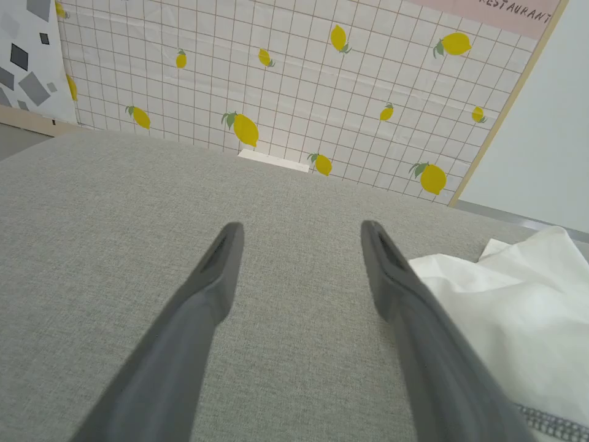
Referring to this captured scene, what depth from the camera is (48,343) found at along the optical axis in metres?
0.171

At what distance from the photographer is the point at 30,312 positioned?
184 mm

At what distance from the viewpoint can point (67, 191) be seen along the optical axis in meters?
0.285

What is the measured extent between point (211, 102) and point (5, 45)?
0.668m

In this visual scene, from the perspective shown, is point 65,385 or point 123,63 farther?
point 123,63

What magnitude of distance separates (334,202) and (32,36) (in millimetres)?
1072

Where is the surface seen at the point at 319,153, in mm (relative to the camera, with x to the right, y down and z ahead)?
(77, -208, 918)

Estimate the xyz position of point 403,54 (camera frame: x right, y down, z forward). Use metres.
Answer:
(0.273, -0.420, 0.738)

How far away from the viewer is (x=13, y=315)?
18.0cm

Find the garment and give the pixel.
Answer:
(543, 325)

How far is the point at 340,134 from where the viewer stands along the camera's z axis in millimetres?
876

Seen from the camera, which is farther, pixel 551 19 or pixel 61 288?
pixel 551 19

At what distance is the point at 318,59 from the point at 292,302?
72.9 centimetres

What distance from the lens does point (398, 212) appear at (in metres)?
0.375

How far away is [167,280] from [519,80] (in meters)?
0.928

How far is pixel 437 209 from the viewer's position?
40.8cm

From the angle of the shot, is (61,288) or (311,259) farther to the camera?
(311,259)

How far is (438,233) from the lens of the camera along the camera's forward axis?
347mm
